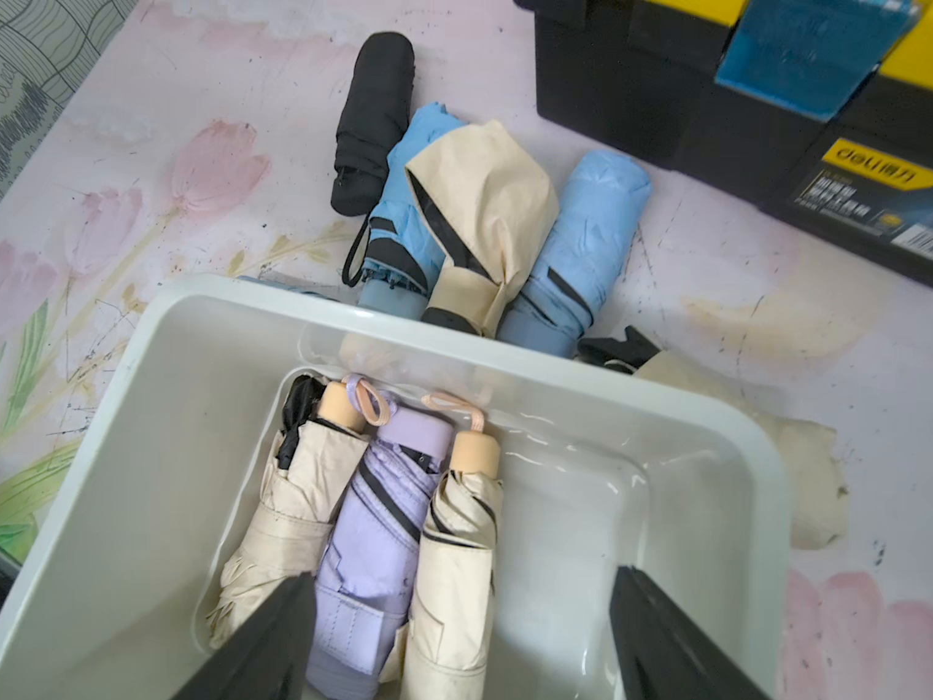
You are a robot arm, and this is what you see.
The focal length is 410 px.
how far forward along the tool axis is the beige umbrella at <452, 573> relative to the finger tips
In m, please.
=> 0.091
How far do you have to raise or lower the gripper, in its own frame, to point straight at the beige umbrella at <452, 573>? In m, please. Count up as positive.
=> -0.110
